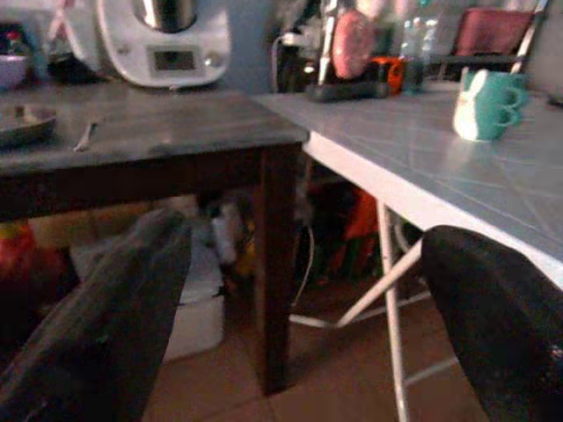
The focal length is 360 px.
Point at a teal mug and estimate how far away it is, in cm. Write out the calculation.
Location: (491, 98)
Edge pixels: (487, 140), (495, 72)
Span in pixels = √((495 − 487)² + (140 − 72)²) = 68 px
Physical span ≈ 9.4 cm
Distance from the camera = focal length × physical span / span in pixels = 360 × 9.4 / 68 = 49.8 cm
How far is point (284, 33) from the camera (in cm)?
93.5
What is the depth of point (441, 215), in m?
0.343
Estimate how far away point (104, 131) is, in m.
0.542
